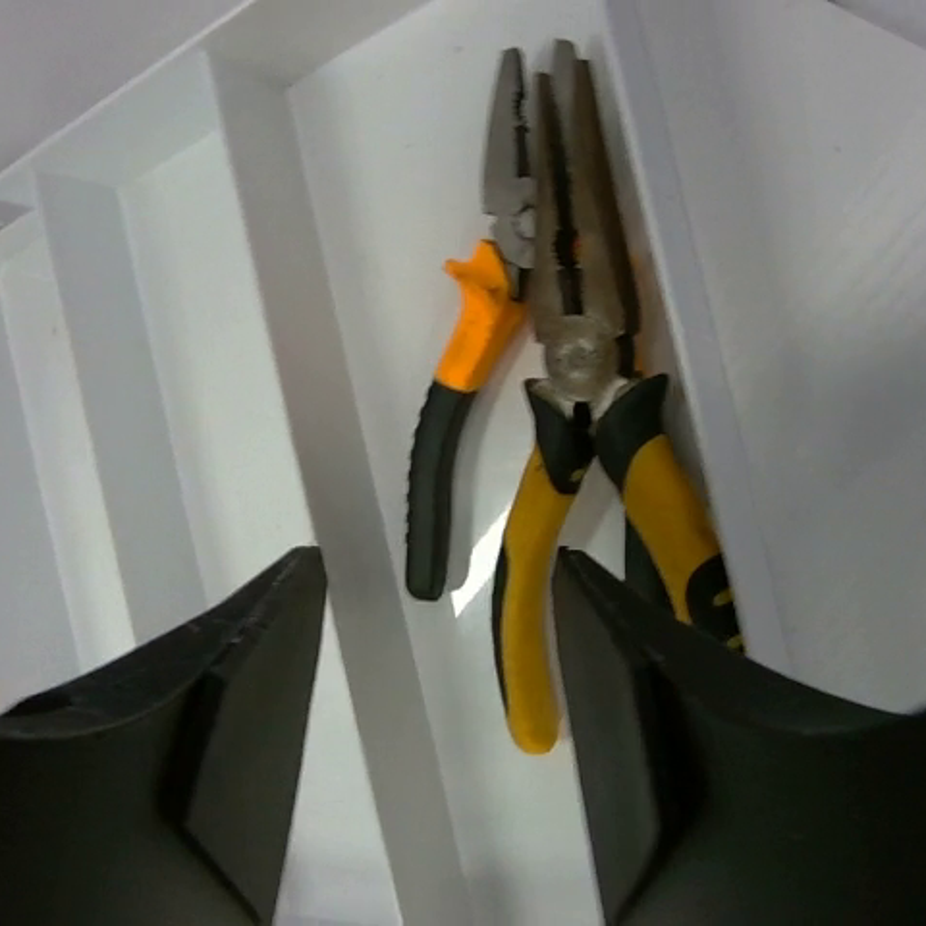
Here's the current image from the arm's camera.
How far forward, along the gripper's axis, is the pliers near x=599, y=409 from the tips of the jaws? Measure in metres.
Still 0.03 m.
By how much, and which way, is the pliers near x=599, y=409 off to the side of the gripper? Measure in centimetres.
3 cm to the right, approximately.
